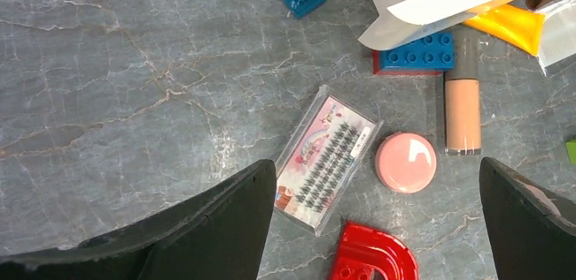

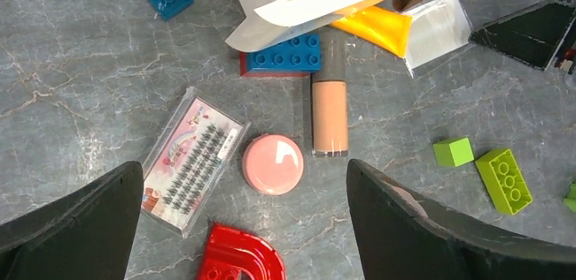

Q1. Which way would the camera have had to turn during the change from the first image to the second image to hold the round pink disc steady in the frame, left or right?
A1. left

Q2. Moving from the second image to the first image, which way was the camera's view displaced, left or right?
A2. left

